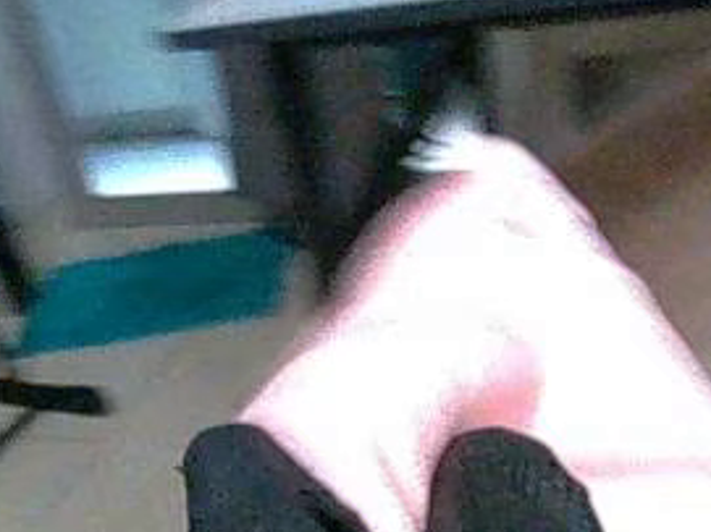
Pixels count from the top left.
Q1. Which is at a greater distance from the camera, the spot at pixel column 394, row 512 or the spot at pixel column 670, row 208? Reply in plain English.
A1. From the camera's viewpoint, the farther of the spot at pixel column 394, row 512 and the spot at pixel column 670, row 208 is the spot at pixel column 670, row 208.

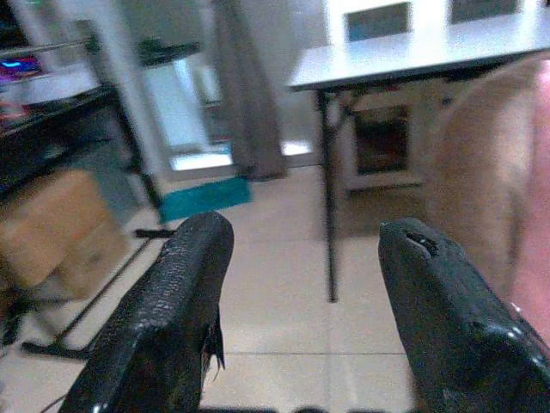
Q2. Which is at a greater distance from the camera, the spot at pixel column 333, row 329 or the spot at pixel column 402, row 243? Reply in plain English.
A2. From the camera's viewpoint, the farther of the spot at pixel column 333, row 329 and the spot at pixel column 402, row 243 is the spot at pixel column 333, row 329.

